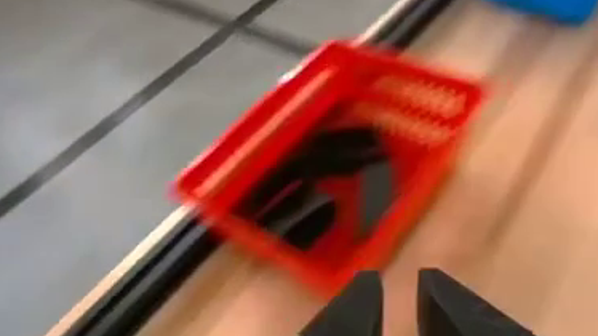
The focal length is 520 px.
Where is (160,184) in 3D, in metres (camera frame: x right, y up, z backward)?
(-0.405, -0.053, -1.591)

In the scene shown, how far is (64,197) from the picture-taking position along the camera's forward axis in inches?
64.14

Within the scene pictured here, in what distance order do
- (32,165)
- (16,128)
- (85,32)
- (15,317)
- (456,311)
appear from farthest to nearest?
(85,32)
(16,128)
(32,165)
(15,317)
(456,311)

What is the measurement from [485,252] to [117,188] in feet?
4.867

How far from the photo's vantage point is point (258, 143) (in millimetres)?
315

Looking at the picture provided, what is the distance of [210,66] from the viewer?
1974 millimetres

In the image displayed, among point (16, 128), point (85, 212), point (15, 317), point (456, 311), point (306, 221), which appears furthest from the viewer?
point (16, 128)

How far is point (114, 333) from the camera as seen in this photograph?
27.2 cm

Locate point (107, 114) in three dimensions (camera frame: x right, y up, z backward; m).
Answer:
(-0.650, 0.180, -1.880)

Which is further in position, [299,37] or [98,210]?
[299,37]

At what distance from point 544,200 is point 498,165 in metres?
0.038

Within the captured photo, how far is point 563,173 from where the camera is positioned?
0.997ft

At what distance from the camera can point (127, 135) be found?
178.3cm

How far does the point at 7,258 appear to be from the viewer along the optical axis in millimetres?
1503

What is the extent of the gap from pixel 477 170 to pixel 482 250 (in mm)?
61

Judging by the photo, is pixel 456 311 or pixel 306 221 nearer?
pixel 456 311

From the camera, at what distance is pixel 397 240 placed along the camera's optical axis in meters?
0.286

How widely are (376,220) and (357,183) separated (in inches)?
1.26

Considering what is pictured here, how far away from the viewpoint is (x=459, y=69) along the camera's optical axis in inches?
15.28

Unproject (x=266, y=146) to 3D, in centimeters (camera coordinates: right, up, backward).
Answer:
(-1.9, 1.3, -31.9)

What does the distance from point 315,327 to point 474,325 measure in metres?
0.024

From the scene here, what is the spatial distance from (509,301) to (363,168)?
0.381 ft

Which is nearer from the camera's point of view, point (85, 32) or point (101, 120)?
point (101, 120)
